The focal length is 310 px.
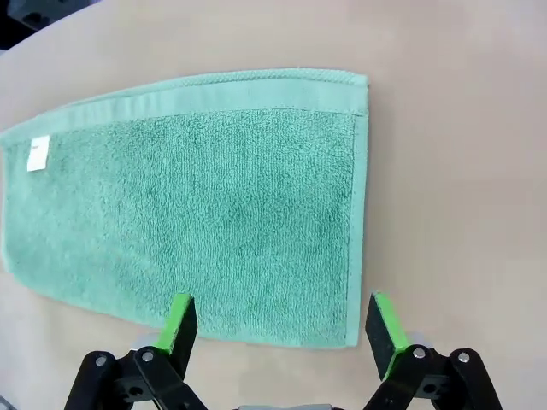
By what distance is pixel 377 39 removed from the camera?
16.3 cm

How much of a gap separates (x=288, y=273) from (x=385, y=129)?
0.340 ft

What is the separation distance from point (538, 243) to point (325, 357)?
171 millimetres

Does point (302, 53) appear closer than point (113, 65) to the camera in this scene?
Yes

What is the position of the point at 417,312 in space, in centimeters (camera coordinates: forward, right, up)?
(18.1, 9.4, -6.6)

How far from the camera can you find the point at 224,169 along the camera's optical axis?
19.3cm

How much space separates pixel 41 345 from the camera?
0.29 m

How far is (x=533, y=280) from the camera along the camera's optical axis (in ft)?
0.52

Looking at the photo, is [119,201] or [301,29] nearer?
[301,29]

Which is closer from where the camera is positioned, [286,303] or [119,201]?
[286,303]

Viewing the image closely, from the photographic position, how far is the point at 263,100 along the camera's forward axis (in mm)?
180

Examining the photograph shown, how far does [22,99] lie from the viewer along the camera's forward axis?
0.24m

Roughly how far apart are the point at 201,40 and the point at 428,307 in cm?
23.6

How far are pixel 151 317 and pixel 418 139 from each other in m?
0.21

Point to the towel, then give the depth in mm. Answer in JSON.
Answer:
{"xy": [197, 214], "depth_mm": 197}

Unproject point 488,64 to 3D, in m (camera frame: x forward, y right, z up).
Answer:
(0.148, 0.136, 0.094)

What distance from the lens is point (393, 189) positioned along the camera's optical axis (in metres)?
0.17

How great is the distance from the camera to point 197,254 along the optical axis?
200 millimetres
